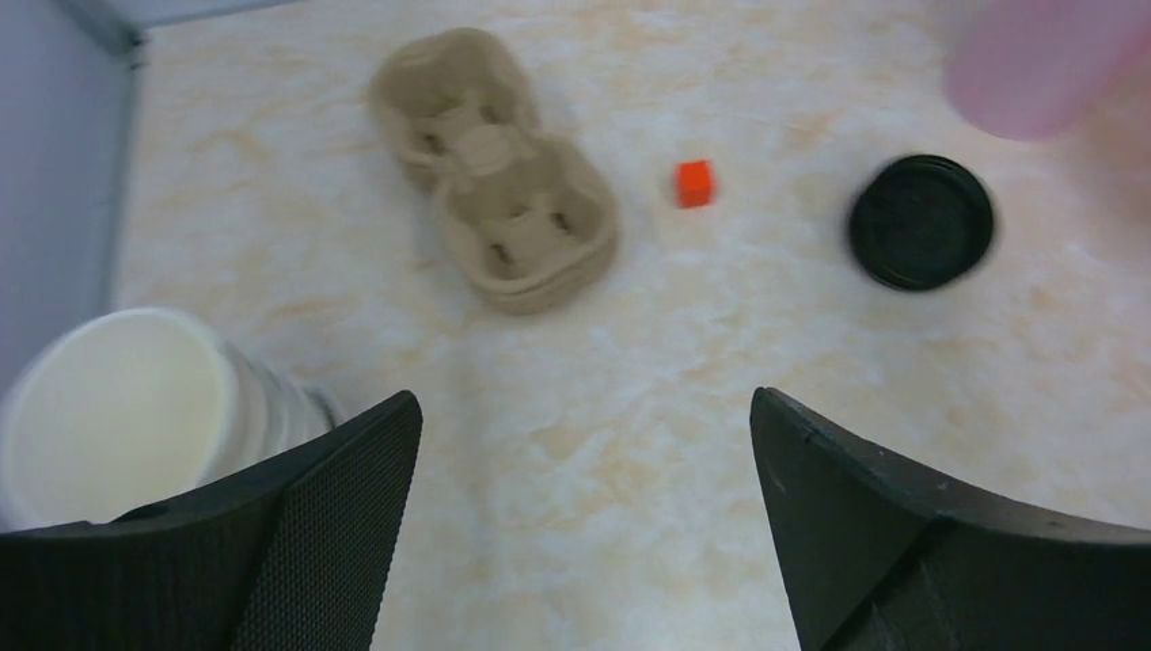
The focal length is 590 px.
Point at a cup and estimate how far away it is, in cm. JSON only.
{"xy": [141, 410], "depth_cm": 23.4}
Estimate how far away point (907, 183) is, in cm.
41.4
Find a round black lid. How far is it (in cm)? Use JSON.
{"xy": [920, 224], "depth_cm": 41.1}
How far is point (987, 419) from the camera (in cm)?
37.9
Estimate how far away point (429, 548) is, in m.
0.374
